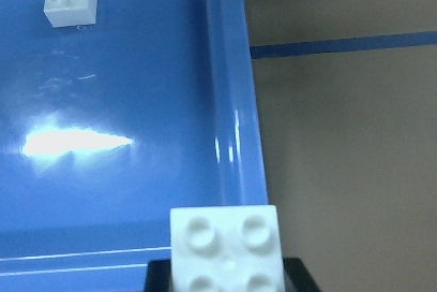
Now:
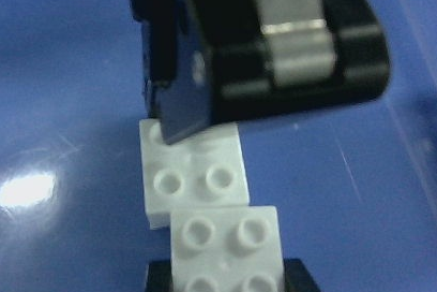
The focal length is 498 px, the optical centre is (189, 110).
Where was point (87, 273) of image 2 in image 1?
[24, 43]
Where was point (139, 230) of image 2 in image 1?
[49, 27]
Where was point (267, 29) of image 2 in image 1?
moved
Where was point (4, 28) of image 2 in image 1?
out of view
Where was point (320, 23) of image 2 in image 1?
moved
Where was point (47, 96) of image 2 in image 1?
out of view
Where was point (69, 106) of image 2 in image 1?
out of view
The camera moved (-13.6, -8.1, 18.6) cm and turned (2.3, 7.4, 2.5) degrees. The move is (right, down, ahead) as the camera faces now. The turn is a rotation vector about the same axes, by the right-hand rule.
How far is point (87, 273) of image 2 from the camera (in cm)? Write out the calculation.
Match in image 1: (24, 43)
Lens distortion: small
Corrected for the turn = (24, 43) rotated by (-2.3, -7.4, -2.5) degrees = (-53, 69)
Shift in y = 69 - 273 = -204 px
Pixels from centre = 69 - 110 = -41 px
Depth = (focal length * move down - pixels from centre * move ahead) / shift = (498 * (-8.1) - (-41) * 18.6) / (-204) = (-4033.8 - (-762.6)) / (-204) = -3271.2 / (-204) = 16.0 cm
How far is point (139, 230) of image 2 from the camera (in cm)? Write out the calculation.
Match in image 1: (49, 27)
Lens distortion: small
Corrected for the turn = (49, 27) rotated by (-2.3, -7.4, -2.5) degrees = (-26, 52)
Shift in y = 52 - 230 = -178 px
Pixels from centre = 52 - 110 = -58 px
Depth = (focal length * move down - pixels from centre * move ahead) / shift = (498 * (-8.1) - (-58) * 18.6) / (-178) = (-4033.8 - (-1078.8)) / (-178) = -2955 / (-178) = 16.6 cm
